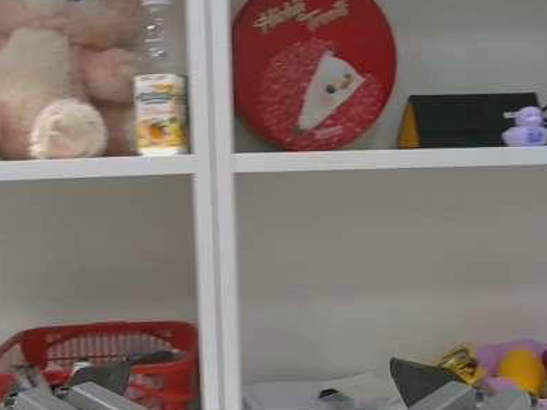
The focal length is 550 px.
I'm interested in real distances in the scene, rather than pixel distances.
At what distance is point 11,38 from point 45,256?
0.287 meters

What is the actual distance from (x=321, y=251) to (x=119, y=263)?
28.5cm

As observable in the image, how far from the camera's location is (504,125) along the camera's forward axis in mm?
703

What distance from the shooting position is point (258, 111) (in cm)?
68.4

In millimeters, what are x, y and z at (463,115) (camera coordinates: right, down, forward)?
(233, -109, 699)

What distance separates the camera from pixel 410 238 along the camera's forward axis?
2.628 feet

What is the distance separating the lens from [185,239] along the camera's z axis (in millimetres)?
763

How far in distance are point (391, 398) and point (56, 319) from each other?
468 millimetres

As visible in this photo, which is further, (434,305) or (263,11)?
(434,305)

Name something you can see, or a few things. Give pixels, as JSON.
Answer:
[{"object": "red basket", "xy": [97, 356]}]

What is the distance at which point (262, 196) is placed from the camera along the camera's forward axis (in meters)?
0.768

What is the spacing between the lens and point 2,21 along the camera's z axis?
2.075 feet

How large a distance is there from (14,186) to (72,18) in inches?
9.51

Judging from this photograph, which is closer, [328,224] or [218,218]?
[218,218]

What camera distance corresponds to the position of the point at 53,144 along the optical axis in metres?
0.531

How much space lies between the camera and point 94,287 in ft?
2.451

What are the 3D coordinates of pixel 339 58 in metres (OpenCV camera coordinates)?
(0.079, -0.179, 0.692)

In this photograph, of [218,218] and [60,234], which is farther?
[60,234]
